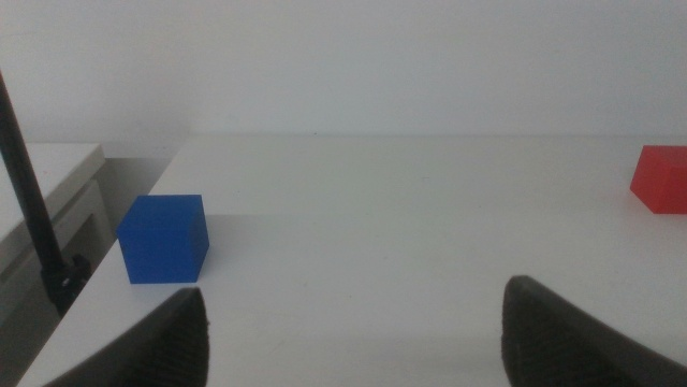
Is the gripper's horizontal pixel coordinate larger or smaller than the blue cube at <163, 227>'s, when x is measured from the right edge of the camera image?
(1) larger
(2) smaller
(2)
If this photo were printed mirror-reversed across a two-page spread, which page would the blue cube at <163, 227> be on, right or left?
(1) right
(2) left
(1)
